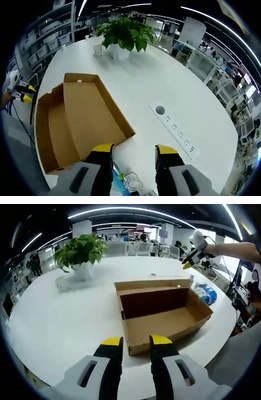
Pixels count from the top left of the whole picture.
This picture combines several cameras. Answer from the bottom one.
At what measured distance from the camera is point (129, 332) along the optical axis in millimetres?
253

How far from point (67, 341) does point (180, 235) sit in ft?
22.908

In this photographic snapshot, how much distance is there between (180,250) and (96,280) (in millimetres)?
3062

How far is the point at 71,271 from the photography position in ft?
2.131

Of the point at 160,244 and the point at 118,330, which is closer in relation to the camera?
the point at 118,330

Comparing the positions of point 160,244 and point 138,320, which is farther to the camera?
point 160,244

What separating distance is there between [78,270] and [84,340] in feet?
1.380

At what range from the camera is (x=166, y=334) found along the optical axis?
0.246 metres

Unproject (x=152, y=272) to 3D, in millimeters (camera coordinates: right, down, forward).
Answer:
(137, -191, 612)

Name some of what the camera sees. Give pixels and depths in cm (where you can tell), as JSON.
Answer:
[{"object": "potted plant", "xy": [81, 251], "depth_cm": 34.6}, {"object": "brown cardboard shoe box", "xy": [165, 314], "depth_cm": 31.2}, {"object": "blue soft tissue pack", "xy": [206, 294], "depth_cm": 32.9}, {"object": "white round table", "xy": [61, 326]}]

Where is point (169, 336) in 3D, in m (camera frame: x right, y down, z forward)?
(0.075, 0.080, 0.159)

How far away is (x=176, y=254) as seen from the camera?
239.5 cm

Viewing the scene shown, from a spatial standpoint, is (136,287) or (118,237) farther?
(118,237)

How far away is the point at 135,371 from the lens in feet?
0.530

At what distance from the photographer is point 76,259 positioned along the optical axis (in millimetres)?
367

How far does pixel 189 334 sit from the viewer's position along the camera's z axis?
0.775ft

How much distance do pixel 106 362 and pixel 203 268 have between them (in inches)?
199.55

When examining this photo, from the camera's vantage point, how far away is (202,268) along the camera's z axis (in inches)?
128.86
